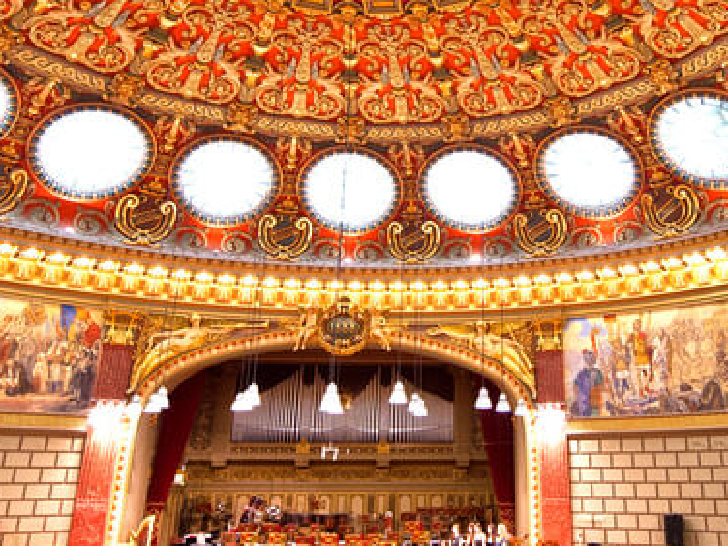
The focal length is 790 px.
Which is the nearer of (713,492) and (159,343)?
(713,492)

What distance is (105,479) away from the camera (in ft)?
68.1

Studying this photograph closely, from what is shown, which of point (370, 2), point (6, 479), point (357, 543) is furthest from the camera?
point (357, 543)

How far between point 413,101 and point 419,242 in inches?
177

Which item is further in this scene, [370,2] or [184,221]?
[184,221]

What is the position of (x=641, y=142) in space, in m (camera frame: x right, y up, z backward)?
(7.11, 3.34, -19.15)

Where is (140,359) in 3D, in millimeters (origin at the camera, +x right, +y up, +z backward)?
(-5516, -2013, -21617)

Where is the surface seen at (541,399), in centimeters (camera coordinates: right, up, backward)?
(476, -321, -2098)

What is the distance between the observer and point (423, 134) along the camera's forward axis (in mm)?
20821

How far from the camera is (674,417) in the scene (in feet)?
62.7

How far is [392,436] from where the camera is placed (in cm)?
2879

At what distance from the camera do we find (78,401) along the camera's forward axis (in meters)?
21.0

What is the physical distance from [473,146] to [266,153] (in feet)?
18.5

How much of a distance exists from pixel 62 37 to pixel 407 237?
10.1 metres

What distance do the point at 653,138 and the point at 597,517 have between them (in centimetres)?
948

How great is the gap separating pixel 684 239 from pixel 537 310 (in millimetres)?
4415

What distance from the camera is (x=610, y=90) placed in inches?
713

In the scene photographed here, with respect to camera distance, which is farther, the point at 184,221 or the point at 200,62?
the point at 184,221

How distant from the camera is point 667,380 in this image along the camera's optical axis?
19.4 metres

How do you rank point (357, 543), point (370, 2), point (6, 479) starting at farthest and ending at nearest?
point (357, 543) > point (6, 479) > point (370, 2)

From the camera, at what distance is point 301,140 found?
21.5m

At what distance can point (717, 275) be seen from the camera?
18673mm

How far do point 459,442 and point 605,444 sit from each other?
9259 millimetres
